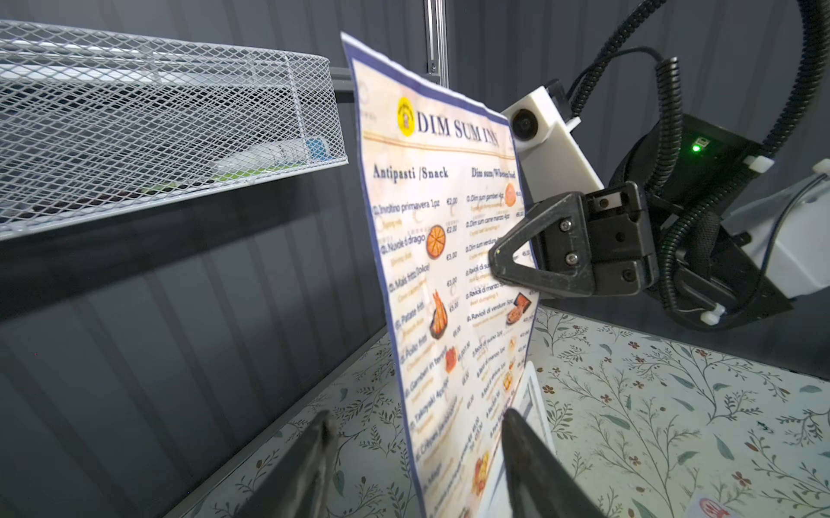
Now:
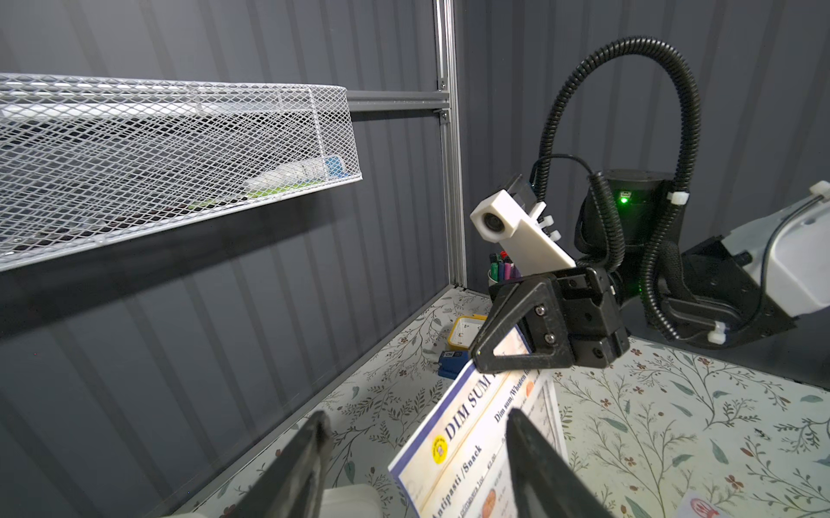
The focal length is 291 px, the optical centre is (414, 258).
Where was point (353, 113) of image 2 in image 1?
[337, 92]
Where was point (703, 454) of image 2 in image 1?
[708, 450]
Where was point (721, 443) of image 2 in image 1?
[725, 438]
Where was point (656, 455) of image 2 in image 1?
[660, 453]
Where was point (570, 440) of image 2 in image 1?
[571, 440]
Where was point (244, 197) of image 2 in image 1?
[210, 180]
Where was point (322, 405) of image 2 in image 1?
[308, 409]
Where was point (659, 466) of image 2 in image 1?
[664, 465]
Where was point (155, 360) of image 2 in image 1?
[113, 369]
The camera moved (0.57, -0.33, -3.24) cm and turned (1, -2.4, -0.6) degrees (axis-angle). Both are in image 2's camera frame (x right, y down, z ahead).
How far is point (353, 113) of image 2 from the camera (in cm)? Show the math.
Match in image 1: (337, 92)
Lens distortion: small, but non-square pixels can throw off triangulation
Estimated depth ~ 51.7 cm
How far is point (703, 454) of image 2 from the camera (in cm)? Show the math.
Match in image 1: (708, 450)
Lens distortion: small, but non-square pixels can throw off triangulation
Estimated depth ~ 36.9 cm
